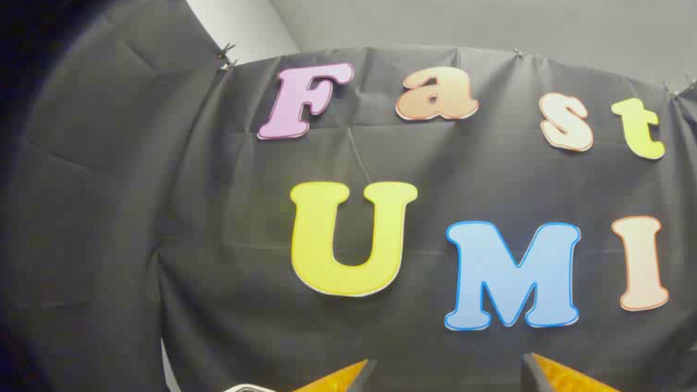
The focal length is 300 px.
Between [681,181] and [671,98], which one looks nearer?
[681,181]

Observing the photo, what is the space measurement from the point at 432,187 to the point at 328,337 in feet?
1.77

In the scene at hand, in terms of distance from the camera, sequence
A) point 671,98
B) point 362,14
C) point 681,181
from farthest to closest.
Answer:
point 362,14
point 671,98
point 681,181

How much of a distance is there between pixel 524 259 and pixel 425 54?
862 mm

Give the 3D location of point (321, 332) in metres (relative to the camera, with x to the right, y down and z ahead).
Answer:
(-0.095, 0.405, 0.730)

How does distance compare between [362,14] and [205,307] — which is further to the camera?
[362,14]

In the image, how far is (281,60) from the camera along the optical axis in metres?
1.12

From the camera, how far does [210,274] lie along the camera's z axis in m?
0.86

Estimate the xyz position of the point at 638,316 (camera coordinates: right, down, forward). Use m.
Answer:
(0.739, 0.356, 0.441)

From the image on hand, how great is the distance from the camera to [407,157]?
2.711ft

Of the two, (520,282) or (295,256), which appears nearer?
(520,282)

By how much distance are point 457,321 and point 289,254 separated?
49.6 cm

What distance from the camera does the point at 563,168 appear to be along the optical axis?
26.85 inches

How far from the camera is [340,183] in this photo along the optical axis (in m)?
0.85

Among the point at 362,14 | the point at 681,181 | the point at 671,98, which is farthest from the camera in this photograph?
the point at 362,14

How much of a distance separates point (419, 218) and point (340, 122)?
0.43 meters

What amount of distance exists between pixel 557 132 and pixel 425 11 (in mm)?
1683

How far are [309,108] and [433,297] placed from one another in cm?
79.1

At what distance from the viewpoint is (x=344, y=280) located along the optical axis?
75.3 centimetres

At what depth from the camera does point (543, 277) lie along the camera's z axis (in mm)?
604

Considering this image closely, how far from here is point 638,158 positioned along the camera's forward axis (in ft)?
1.98

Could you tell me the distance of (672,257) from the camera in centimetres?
45.7

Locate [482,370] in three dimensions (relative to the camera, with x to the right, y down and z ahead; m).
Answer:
(0.312, 0.508, 0.586)
